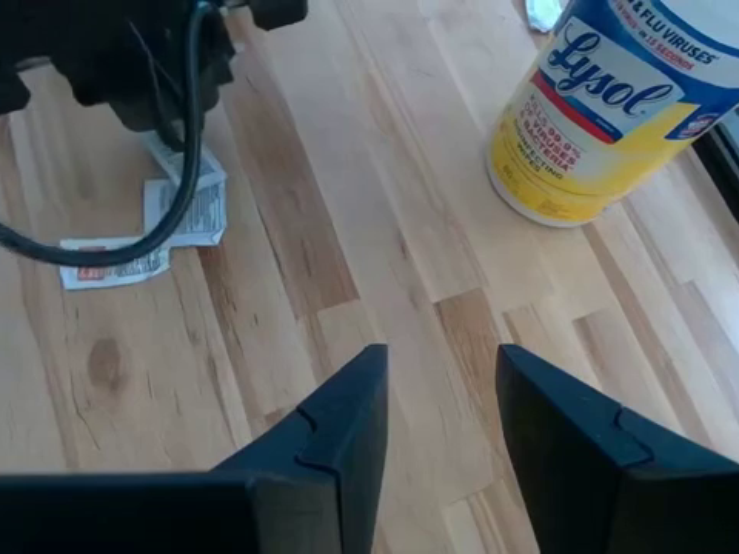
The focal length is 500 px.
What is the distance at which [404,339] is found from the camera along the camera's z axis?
1.058 feet

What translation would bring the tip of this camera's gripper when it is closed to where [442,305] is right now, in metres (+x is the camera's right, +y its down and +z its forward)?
(0.032, 0.001, 0.225)

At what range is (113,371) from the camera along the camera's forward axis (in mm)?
293

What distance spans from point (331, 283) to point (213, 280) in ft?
0.242

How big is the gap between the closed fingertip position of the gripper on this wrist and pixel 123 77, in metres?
0.204

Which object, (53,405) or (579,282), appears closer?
(53,405)

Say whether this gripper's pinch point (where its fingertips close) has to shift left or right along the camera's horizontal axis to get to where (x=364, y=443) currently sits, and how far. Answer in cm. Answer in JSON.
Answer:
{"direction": "left", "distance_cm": 1.8}

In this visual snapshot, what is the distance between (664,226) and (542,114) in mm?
169

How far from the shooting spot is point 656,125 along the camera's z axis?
0.241 m

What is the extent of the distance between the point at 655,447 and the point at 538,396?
21 mm

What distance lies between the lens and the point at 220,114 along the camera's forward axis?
357mm

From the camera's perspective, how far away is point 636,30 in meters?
0.211

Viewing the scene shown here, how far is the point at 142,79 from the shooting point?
0.728 ft

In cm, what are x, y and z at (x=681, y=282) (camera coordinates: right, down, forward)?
(23.8, 0.4, 36.3)

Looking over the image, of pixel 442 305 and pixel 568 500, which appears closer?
pixel 568 500

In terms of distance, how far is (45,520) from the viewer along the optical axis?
0.037m

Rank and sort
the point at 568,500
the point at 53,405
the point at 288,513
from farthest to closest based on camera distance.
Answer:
the point at 53,405, the point at 568,500, the point at 288,513

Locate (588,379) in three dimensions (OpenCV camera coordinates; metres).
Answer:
(0.150, 0.070, 0.330)

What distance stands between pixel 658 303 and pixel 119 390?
0.364 m

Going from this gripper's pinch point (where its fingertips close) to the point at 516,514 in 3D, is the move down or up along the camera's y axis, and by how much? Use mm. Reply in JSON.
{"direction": "down", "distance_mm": 126}

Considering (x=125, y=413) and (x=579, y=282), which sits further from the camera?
(x=579, y=282)

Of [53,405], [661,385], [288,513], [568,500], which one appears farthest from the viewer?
[661,385]

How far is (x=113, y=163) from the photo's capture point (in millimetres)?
334

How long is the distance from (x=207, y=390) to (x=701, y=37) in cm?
30.2

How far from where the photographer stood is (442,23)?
414mm

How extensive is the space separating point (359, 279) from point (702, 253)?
0.273 metres

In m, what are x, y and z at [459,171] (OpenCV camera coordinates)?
(0.068, -0.079, 0.369)
